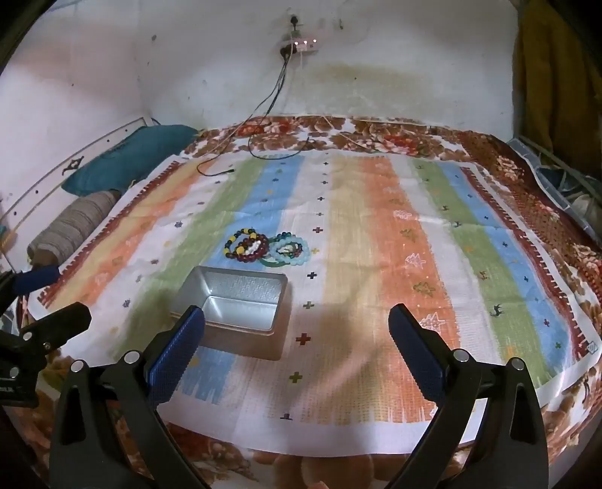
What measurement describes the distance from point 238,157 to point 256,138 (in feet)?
0.632

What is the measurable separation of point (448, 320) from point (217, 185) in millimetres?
671

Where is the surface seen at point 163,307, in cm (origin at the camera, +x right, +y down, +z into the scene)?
(-22.7, 10.2, 32.6)

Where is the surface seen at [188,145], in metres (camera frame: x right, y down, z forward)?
(-0.553, -0.496, 0.966)

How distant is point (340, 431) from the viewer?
183 mm

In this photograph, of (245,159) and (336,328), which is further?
(245,159)

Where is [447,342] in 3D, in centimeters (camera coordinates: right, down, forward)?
(20.6, 13.5, 25.5)

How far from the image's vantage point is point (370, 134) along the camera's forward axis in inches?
33.87

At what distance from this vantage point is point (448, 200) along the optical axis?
1.771 feet

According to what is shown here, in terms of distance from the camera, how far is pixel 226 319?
313mm

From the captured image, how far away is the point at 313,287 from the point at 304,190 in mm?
320

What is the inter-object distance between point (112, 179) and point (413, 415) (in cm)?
107.5

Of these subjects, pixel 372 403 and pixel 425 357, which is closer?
pixel 425 357

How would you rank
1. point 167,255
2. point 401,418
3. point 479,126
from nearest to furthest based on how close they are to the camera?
point 401,418 → point 167,255 → point 479,126

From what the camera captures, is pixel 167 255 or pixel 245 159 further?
pixel 245 159

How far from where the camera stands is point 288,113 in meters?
0.992

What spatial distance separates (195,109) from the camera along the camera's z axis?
39.82 inches

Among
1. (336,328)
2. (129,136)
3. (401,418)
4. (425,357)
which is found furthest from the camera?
(129,136)

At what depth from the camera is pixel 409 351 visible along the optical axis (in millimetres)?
86

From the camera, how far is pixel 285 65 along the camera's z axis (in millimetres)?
818

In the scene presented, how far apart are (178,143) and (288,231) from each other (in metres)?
0.860

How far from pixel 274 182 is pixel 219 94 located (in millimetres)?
758

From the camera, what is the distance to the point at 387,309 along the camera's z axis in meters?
0.314
